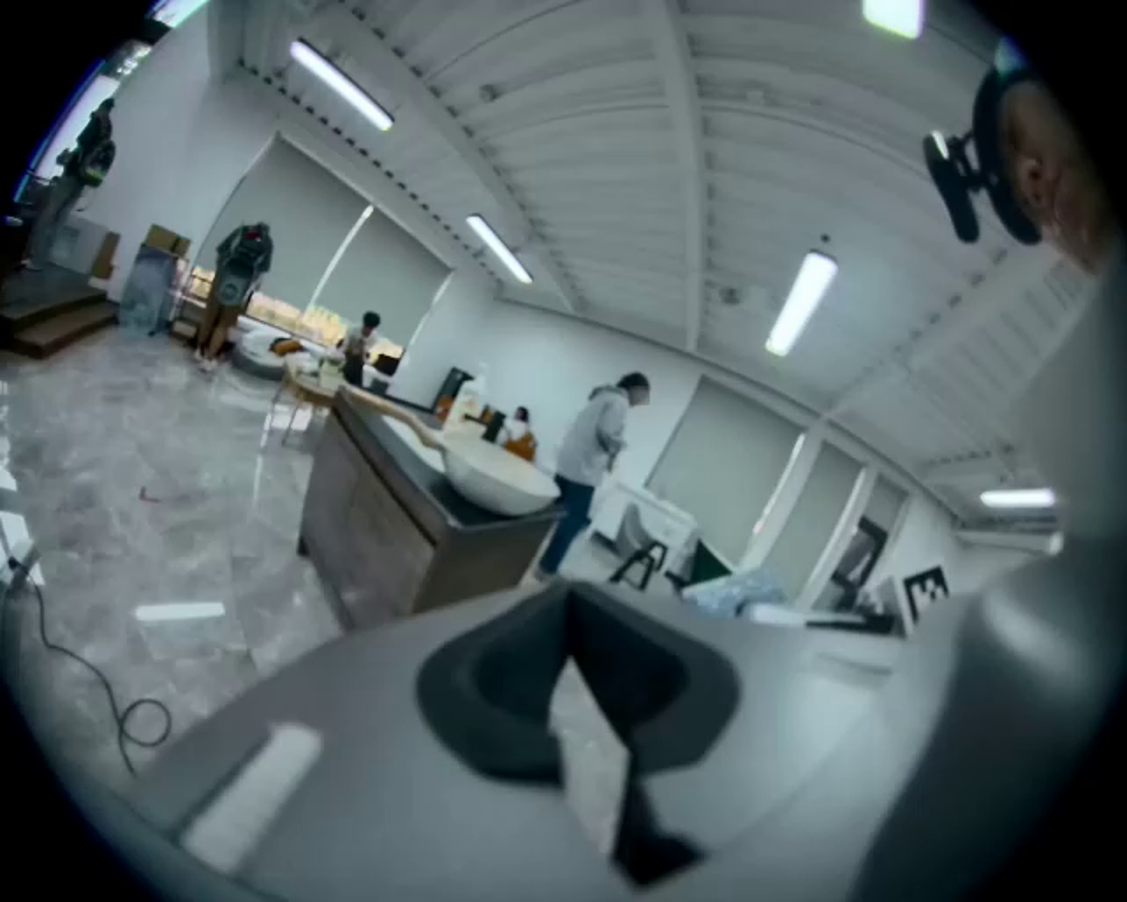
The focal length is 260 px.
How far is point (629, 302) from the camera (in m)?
3.147
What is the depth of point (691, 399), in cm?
320.8
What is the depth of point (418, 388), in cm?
418.5
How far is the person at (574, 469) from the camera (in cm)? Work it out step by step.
Real span ≈ 31.6 cm
Endpoints: (557, 461), (600, 482)
Span in the image = √((600 - 557)² + (482 - 461)²) = 48 px
Distance from the camera = focal length × real span / span in the image = 260 × 31.6 / 48 = 171.2 cm
